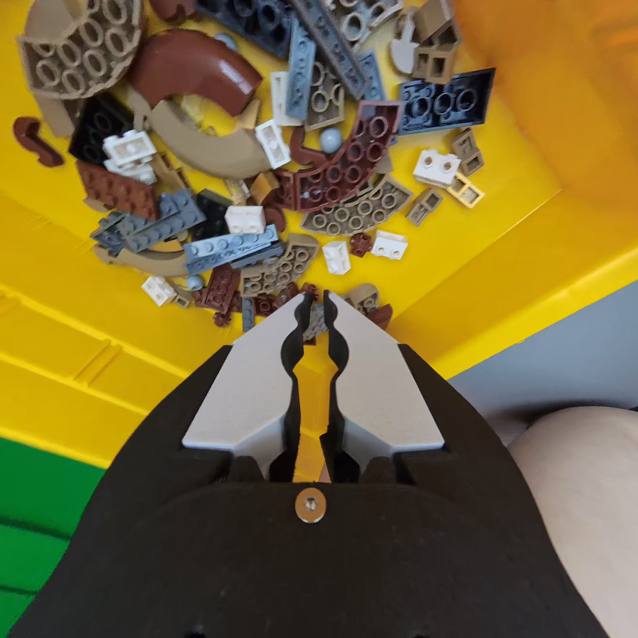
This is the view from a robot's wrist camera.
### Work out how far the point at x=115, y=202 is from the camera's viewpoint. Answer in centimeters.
It's about 12 cm away.

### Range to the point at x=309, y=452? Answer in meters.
The point at x=309, y=452 sits about 0.18 m away.

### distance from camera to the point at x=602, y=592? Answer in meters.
0.15 m.

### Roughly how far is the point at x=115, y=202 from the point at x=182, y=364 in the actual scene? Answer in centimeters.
That's roughly 9 cm.

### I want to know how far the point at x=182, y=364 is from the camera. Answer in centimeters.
16 cm, roughly.

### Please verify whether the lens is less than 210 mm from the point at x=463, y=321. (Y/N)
Y

